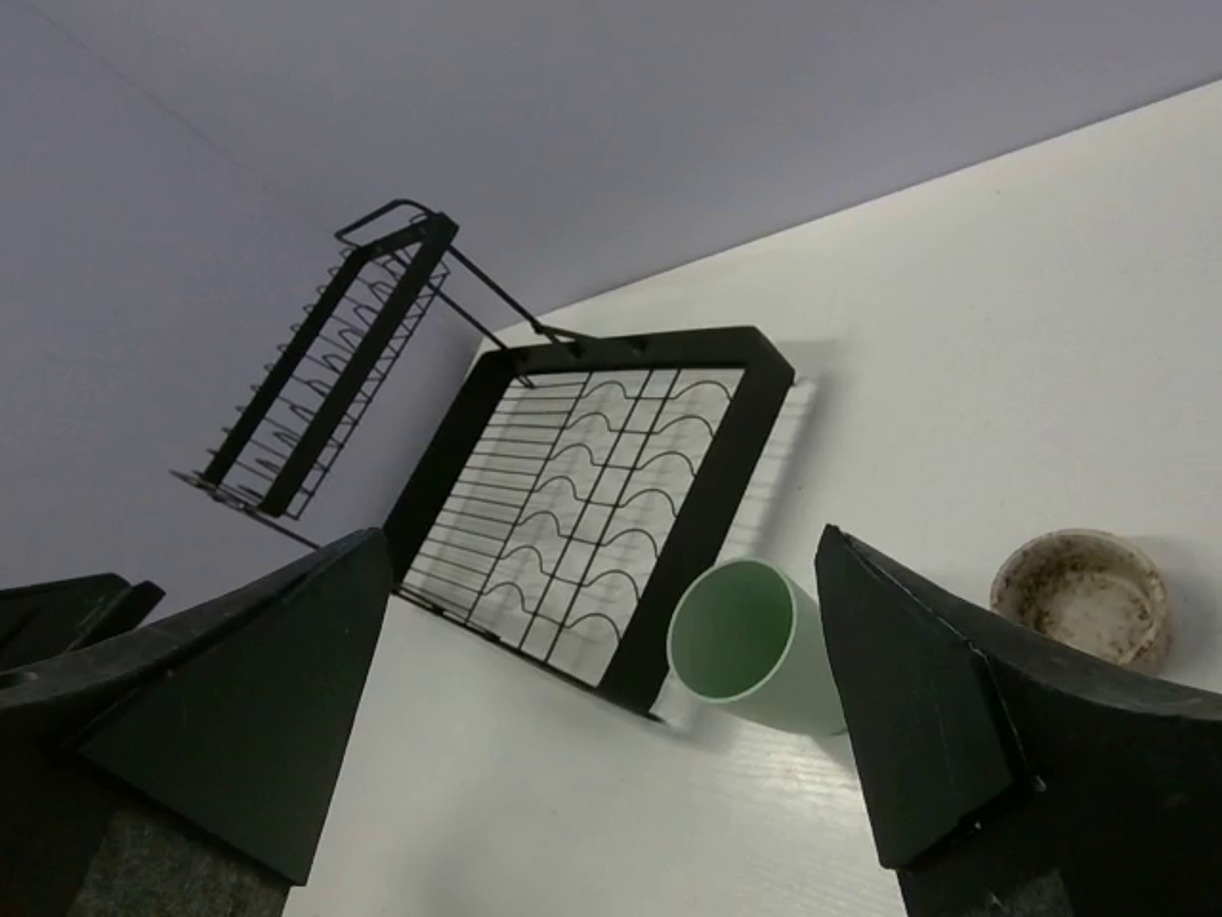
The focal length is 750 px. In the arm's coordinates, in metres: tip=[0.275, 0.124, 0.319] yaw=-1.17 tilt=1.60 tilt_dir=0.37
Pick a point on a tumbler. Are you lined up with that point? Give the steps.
Tumbler: pixel (755, 640)
Going straight down, the gripper lands at: (1078, 862)
Error right in the picture ~ -0.117 m
Error up in the picture ~ 0.127 m
Picture right, in the arm's axes = (cos(yaw), sin(yaw)) = (cos(-1.17), sin(-1.17)) = (0.390, -0.921)
Picture up, in the arm's axes = (-sin(yaw), cos(yaw)) = (0.921, 0.390)
Move = error right * picture right + error up * picture up = -0.117 * (0.390, -0.921) + 0.127 * (0.921, 0.390) = (0.071, 0.157) m
Target = tip + move = (0.275, 0.124) + (0.071, 0.157) = (0.346, 0.281) m
Length of the move = sqrt(0.071**2 + 0.157**2) = 0.172 m
Lined up (within 0.02 m)? 0.172 >= 0.02, so no
